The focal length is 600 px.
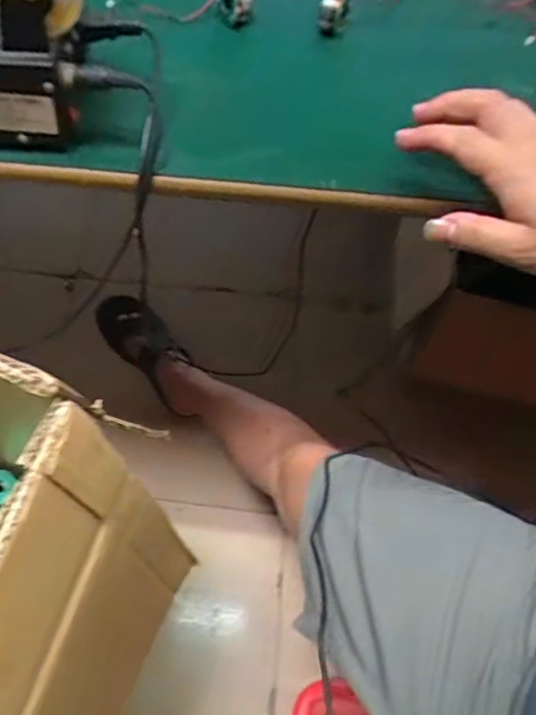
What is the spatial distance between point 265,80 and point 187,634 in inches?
32.92

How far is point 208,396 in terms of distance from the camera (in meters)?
1.07

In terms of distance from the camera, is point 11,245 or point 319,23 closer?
point 319,23

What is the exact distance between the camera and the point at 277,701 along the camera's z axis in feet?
3.14

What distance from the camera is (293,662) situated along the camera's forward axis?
999mm

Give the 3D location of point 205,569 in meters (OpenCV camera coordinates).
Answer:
(-0.119, 0.393, 1.059)

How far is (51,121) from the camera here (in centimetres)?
45.5

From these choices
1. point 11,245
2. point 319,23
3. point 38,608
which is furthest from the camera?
point 11,245

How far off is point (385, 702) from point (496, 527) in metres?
0.21

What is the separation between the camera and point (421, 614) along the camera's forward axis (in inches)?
22.68

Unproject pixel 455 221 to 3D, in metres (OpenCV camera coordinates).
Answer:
(0.120, -0.087, 0.452)

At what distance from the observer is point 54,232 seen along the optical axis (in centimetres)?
131.8

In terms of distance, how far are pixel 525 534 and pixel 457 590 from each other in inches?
3.72

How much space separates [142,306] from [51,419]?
2.887 ft

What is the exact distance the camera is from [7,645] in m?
0.29

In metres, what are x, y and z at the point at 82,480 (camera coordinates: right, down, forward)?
(-0.109, 0.073, 0.330)

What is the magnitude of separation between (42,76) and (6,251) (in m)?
1.03

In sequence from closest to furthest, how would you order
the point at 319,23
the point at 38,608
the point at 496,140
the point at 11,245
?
the point at 38,608, the point at 496,140, the point at 319,23, the point at 11,245

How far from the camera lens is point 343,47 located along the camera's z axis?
60.5 centimetres

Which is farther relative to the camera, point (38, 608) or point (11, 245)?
point (11, 245)

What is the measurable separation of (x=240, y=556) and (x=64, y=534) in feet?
2.66

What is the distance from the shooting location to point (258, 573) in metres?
1.07
